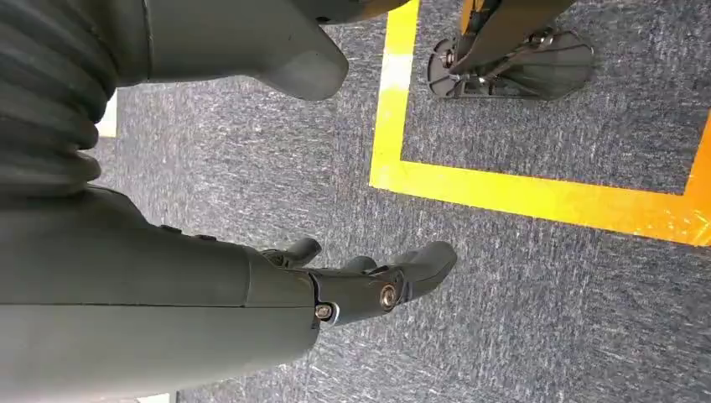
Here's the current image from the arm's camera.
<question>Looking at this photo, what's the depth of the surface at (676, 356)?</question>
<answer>0.478 metres</answer>
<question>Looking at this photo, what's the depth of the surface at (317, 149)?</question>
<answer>0.785 metres</answer>
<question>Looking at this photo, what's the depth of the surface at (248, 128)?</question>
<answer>0.900 metres</answer>
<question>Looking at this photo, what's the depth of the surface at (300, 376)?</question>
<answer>0.876 metres</answer>
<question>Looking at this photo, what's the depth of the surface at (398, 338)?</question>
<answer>0.715 metres</answer>
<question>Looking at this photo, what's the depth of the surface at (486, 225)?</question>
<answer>0.602 metres</answer>
